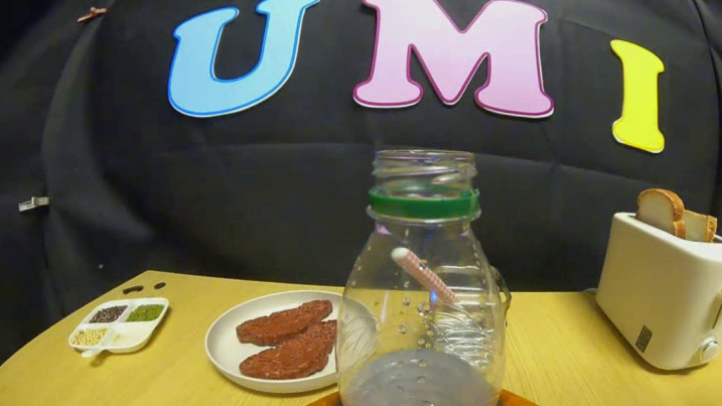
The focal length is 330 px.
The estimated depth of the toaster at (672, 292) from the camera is 21.0 cm.
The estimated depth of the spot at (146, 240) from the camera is 64.6 cm.
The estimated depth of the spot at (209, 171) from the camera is 58.4 cm.
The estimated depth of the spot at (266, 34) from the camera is 54.1 cm.
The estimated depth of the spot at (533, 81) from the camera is 50.8 cm.
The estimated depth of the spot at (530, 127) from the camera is 52.1 cm.
